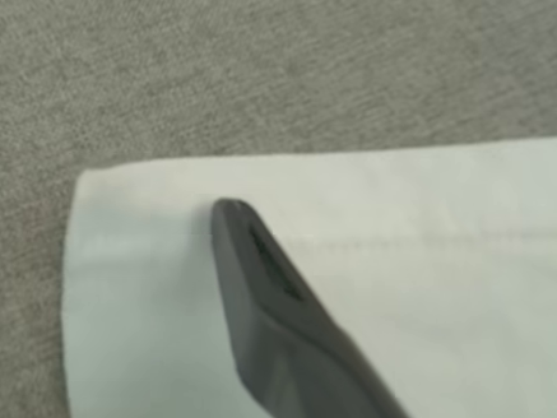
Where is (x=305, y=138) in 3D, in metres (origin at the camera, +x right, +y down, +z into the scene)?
(0.004, -0.013, 0.121)

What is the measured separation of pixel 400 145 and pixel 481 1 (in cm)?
3.7

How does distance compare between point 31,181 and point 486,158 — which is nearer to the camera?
point 31,181

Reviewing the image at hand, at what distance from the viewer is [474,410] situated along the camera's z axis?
0.12 meters

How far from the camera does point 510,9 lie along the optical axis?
14.0 centimetres

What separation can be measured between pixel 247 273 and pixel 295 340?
0.045ft

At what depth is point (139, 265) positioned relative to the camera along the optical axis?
0.351 feet

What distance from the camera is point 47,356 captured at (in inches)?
3.90

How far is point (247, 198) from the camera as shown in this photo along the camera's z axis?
4.54 inches

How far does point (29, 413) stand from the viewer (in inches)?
3.79

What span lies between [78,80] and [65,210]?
1.01 inches

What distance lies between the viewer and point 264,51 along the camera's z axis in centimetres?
12.3

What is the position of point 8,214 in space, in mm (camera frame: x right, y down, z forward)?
(-46, 1, 102)

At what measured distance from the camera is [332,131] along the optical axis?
4.85 inches

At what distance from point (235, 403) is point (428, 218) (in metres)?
0.05

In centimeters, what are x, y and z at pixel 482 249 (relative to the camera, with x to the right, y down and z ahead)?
(3.4, 0.7, 12.4)

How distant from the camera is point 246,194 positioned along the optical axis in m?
0.12

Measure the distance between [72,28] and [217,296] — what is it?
5.8 centimetres

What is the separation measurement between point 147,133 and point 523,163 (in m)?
0.07
